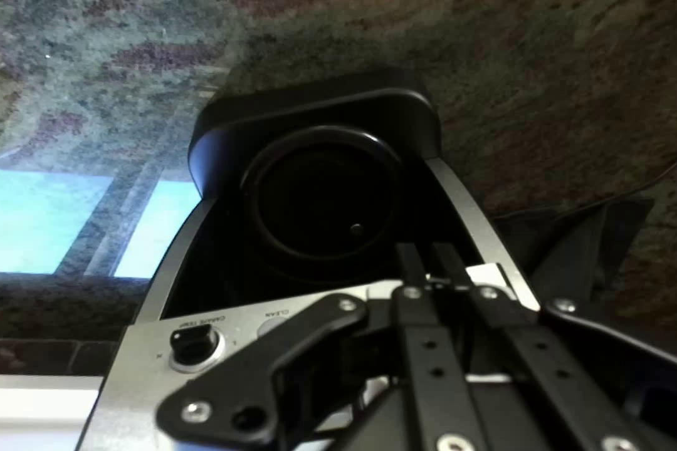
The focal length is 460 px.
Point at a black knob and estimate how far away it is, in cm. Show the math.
Pixel: (193, 340)
Opposite edges: (171, 350), (219, 341)
Apparent size = √((219 - 171)² + (350 - 341)²) = 49 px
Actual size ≈ 1.9 cm
Depth = focal length × actual size / apparent size = 460 × 1.9 / 49 = 17.8 cm
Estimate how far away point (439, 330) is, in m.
0.103
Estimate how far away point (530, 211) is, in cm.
44.7
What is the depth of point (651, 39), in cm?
35.6
